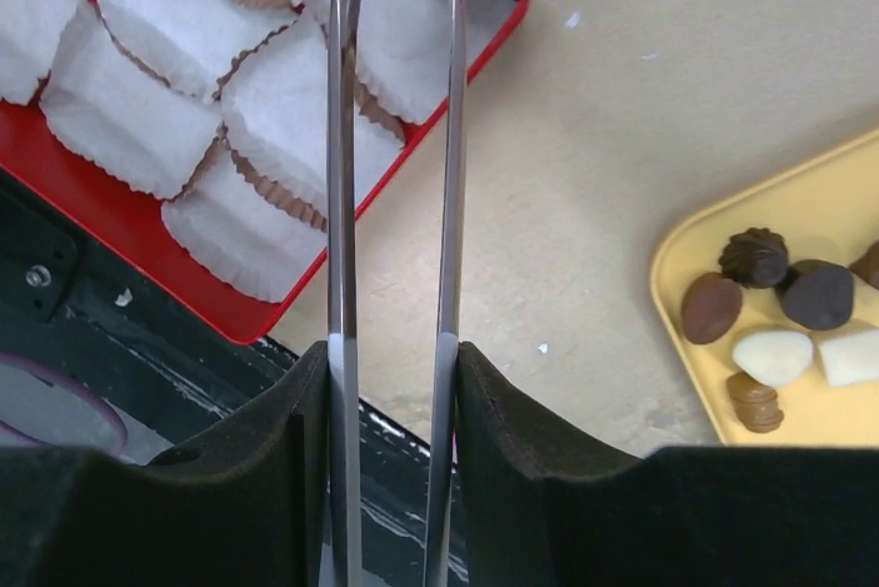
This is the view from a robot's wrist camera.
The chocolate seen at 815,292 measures 3 cm across.
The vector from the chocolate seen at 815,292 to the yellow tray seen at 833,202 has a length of 4 cm.
